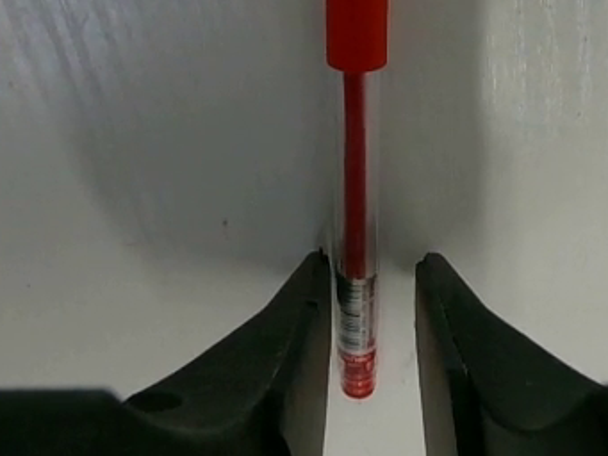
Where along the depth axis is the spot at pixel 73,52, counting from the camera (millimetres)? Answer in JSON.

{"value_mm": 124}

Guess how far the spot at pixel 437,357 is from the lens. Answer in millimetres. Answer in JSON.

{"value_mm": 111}

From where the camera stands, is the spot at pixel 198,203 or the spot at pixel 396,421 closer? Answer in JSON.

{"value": "spot at pixel 198,203"}

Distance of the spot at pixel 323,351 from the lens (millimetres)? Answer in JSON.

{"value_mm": 144}

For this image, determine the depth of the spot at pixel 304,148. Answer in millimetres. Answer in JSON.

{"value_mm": 134}

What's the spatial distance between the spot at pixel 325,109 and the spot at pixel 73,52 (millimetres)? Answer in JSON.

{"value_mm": 45}

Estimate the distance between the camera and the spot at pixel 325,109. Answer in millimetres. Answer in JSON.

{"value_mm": 129}

